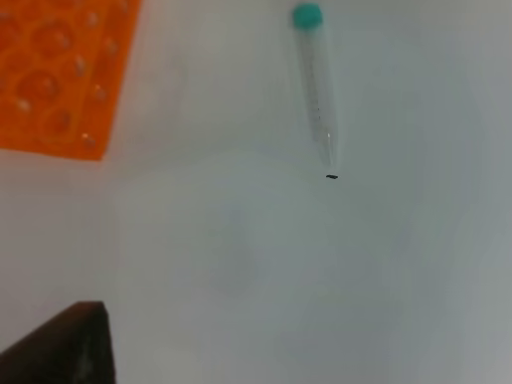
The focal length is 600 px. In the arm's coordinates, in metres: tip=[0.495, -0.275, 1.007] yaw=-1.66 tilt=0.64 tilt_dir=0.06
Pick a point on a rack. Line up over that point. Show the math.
Rack: at (59, 48)
Where the gripper would land: (369, 340)
Offset right in the picture ≈ -0.190 m
Offset up in the picture ≈ 0.183 m
Picture right, in the arm's axes = (cos(yaw), sin(yaw)) = (cos(-1.66), sin(-1.66)) = (-0.089, -0.996)
Picture up, in the arm's axes = (-sin(yaw), cos(yaw)) = (0.996, -0.089)
Move = offset right × picture right + offset up × picture up = -0.190 × (-0.089, -0.996) + 0.183 × (0.996, -0.089) = (0.199, 0.173) m
Goal = tip + move = (0.495, -0.275) + (0.199, 0.173) = (0.694, -0.102) m
Distance to move = √(0.199² + 0.173²) = 0.264 m
Lined up before the move (within 0.02 m)? 0.264 ≥ 0.02, so no
